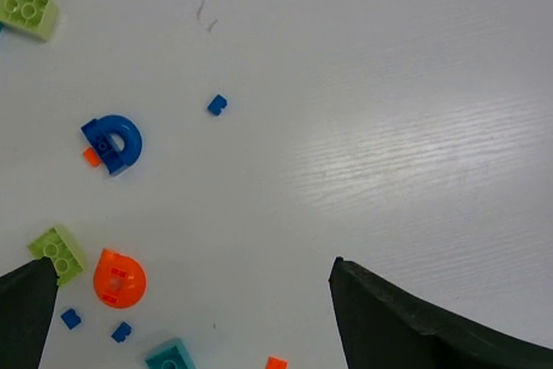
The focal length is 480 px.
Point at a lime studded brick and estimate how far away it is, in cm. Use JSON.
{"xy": [57, 245], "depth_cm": 40.9}
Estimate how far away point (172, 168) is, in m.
0.420
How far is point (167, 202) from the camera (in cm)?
42.1
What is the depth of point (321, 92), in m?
0.408
